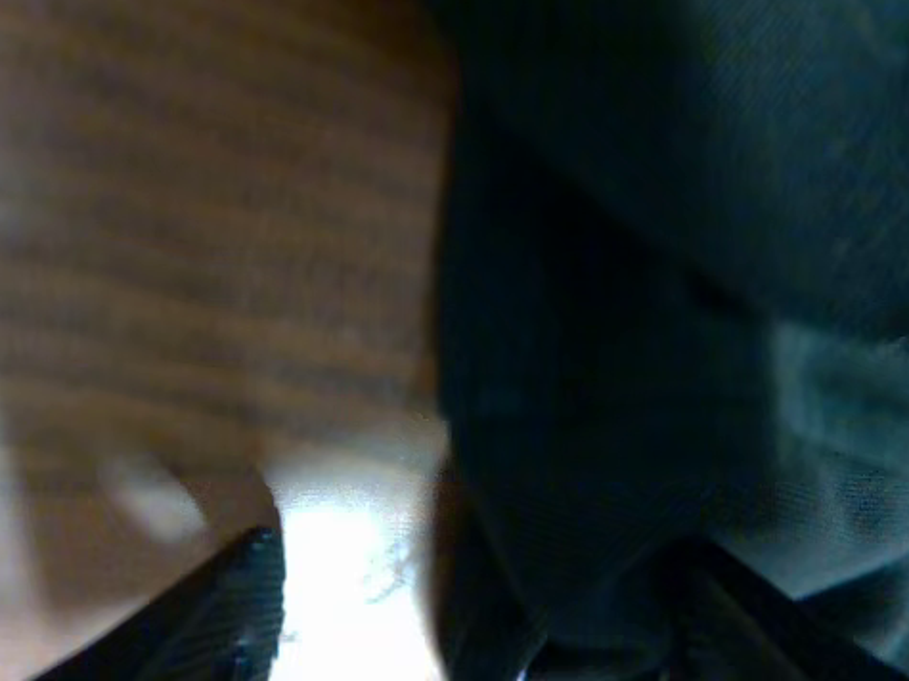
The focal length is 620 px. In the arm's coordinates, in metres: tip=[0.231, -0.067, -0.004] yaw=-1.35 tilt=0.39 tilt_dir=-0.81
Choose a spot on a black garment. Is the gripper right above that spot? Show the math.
Black garment: pixel (754, 270)
Going straight down, the gripper lands at: (432, 520)
Error right in the image ~ 0.056 m
Error up in the image ~ 0.042 m
Image right, in the arm's axes = (cos(yaw), sin(yaw)) = (cos(-1.35), sin(-1.35)) = (0.219, -0.976)
Image up, in the arm's axes = (-sin(yaw), cos(yaw)) = (0.976, 0.219)
Move = error right * image right + error up * image up = 0.056 * (0.219, -0.976) + 0.042 * (0.976, 0.219) = (0.053, -0.045) m
New position = tip + move = (0.231, -0.067) + (0.053, -0.045) = (0.284, -0.112) m
Length of the move = sqrt(0.053**2 + (-0.045)**2) = 0.070 m
Lined up (within 0.02 m)? 0.070 >= 0.02, so no
